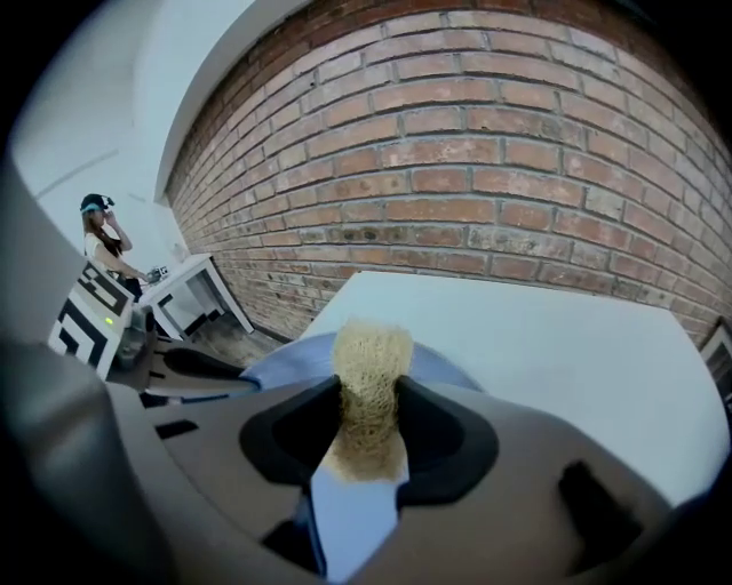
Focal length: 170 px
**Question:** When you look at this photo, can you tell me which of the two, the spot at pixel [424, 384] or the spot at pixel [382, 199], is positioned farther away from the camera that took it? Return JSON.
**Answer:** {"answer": "spot at pixel [382, 199]"}

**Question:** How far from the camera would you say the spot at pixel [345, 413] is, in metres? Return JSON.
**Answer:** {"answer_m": 0.096}

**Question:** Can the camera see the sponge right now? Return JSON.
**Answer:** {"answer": true}

